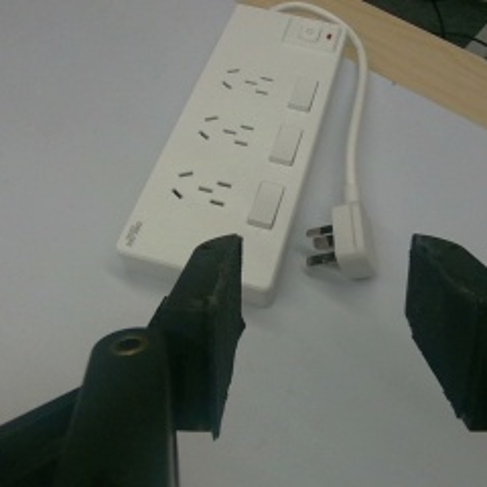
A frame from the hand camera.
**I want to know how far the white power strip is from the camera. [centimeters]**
about 25.8 cm

